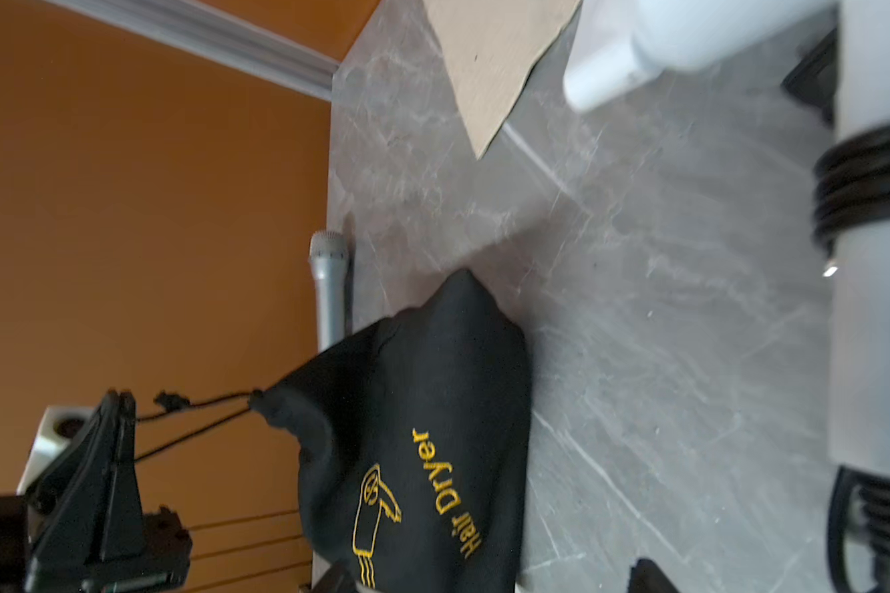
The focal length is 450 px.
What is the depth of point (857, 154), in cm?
11.4
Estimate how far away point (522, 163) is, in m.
0.304
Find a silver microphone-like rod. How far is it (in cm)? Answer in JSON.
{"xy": [329, 252], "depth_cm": 53.1}
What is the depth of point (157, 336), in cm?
57.4
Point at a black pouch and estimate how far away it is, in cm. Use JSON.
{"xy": [405, 411], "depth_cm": 25.6}
